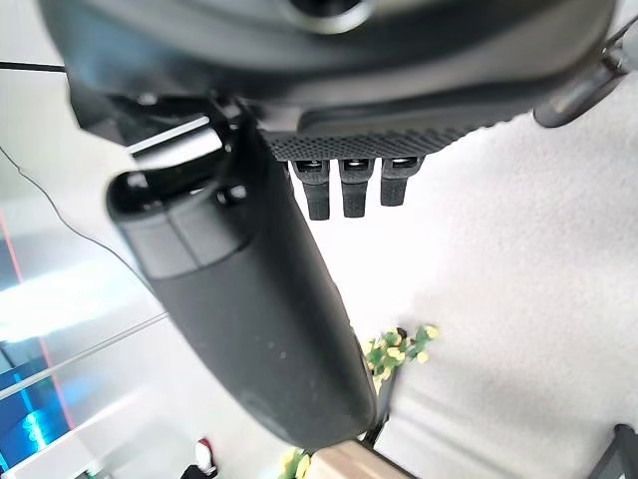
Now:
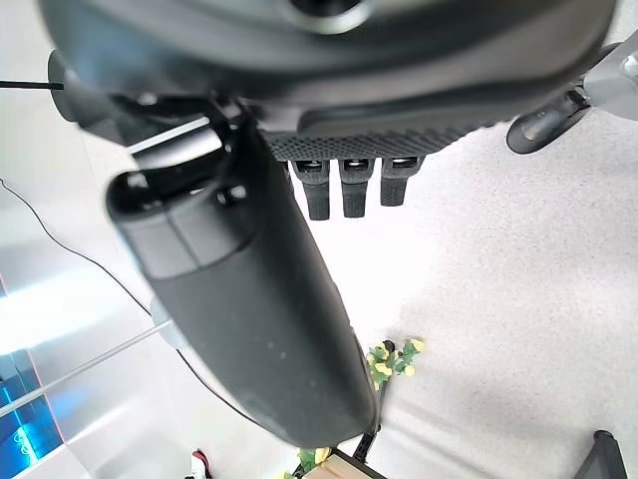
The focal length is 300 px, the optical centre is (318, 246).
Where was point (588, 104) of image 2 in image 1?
[623, 71]
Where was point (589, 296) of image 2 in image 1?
[616, 281]
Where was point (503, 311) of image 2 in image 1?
[523, 297]
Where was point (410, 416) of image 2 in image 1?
[420, 406]
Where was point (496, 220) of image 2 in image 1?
[519, 199]
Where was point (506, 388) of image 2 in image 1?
[524, 378]
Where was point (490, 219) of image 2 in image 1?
[512, 198]
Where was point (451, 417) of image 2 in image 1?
[463, 408]
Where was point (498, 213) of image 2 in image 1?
[521, 192]
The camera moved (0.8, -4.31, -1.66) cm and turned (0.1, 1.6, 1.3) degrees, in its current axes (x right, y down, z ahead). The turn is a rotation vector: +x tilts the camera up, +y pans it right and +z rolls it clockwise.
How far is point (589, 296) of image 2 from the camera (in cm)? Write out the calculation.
Match in image 1: (616, 281)
Lens distortion: small
Corrected for the turn = (616, 281) rotated by (-0.1, -1.6, -1.3) degrees = (601, 274)
Shift in y = 274 - 296 = -22 px
Pixels from centre = 274 - 246 = 28 px
Depth = (focal length * move down - pixels from centre * move ahead) / shift = (300 * (-4.31) - 28 * (-1.66)) / (-22) = (-1293 - (-46.48)) / (-22) = -1246.52 / (-22) = 56.7 cm
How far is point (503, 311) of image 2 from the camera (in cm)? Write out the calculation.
Match in image 1: (523, 297)
Lens distortion: small
Corrected for the turn = (523, 297) rotated by (-0.1, -1.6, -1.3) degrees = (512, 292)
Shift in y = 292 - 311 = -19 px
Pixels from centre = 292 - 246 = 46 px
Depth = (focal length * move down - pixels from centre * move ahead) / shift = (300 * (-4.31) - 46 * (-1.66)) / (-19) = (-1293 - (-76.36)) / (-19) = -1216.64 / (-19) = 64.0 cm
